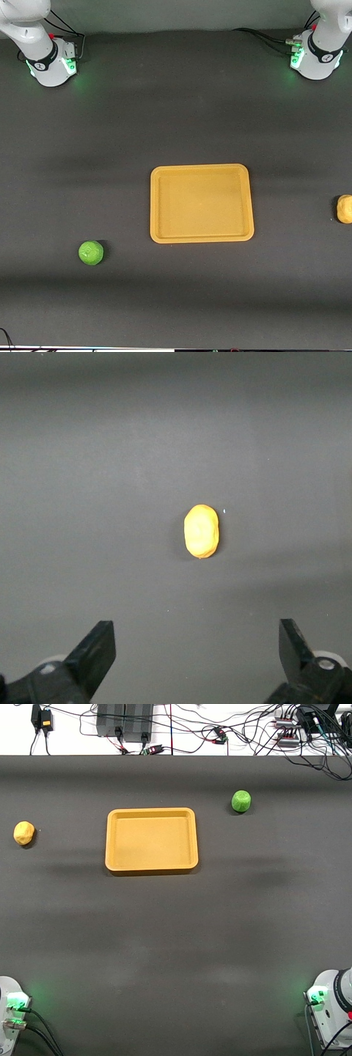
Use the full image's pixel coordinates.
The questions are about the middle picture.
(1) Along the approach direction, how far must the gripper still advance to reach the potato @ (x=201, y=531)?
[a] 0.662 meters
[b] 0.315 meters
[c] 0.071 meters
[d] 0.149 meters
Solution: [b] 0.315 meters
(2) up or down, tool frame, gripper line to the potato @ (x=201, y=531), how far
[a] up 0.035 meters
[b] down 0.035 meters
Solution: [a] up 0.035 meters
